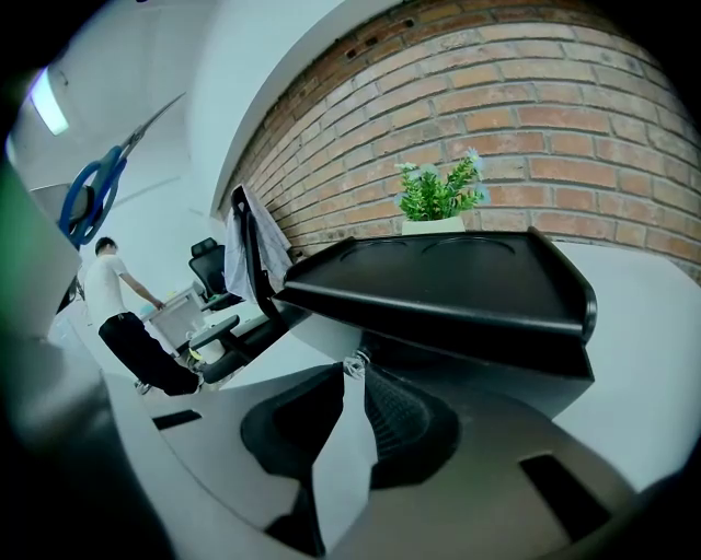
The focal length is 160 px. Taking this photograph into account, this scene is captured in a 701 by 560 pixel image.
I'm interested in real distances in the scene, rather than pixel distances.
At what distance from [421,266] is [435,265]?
0.50 inches

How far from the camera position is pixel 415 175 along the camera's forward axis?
0.251 metres

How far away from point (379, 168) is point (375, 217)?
0.484 ft

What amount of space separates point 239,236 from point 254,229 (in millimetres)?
200

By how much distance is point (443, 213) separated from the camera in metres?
0.247

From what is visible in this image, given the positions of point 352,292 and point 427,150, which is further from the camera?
point 427,150

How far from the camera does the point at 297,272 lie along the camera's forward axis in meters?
0.175

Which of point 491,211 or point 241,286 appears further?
point 241,286

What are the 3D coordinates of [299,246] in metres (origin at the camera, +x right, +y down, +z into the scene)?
(-0.284, -0.186, 0.879)

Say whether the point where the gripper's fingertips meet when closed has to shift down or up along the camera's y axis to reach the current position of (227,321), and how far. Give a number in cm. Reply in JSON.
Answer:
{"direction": "down", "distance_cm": 11.4}

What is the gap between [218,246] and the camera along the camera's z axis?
5.921 feet

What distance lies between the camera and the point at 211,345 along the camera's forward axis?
59.6 cm

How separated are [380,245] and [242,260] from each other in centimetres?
90.2

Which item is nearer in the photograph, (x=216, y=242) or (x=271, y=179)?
(x=271, y=179)

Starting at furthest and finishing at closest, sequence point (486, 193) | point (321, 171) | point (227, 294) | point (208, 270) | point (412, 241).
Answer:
point (208, 270) > point (227, 294) > point (321, 171) > point (486, 193) > point (412, 241)

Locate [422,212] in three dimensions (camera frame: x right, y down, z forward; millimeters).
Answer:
(127, -120, 266)

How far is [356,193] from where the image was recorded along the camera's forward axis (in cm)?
50.1

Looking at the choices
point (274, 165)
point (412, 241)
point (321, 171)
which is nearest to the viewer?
point (412, 241)

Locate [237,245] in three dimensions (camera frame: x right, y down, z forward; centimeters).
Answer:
(-62.0, -18.9, 78.3)

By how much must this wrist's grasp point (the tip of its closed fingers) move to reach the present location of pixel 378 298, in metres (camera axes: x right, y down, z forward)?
(0.026, -0.041, 0.003)

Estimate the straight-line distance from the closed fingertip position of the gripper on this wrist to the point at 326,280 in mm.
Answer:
66

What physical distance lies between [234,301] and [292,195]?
36.29 inches

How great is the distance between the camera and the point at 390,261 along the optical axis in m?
0.144

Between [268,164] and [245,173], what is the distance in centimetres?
35.1

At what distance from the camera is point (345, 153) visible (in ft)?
1.466

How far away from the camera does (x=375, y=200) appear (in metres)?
0.476

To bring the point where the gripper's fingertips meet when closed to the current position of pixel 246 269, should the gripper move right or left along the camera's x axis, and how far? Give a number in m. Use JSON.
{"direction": "left", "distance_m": 0.591}
